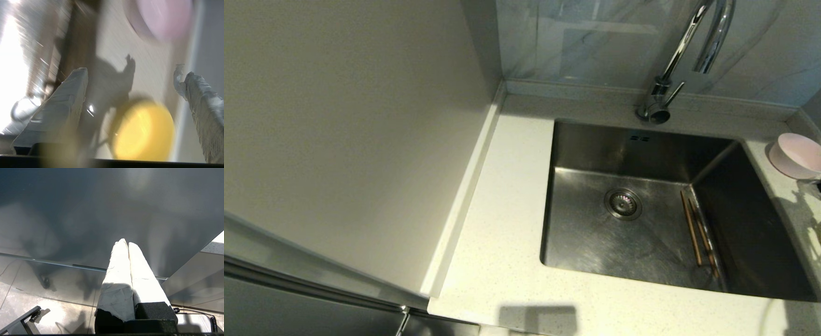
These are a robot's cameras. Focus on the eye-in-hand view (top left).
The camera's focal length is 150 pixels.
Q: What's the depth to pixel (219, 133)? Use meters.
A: 0.076 m
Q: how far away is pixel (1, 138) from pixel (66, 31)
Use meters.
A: 0.267 m
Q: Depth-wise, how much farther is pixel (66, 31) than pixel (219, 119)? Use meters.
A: 0.265 m
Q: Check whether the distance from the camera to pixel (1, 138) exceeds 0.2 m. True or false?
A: true
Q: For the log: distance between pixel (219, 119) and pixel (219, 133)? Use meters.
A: 0.008 m
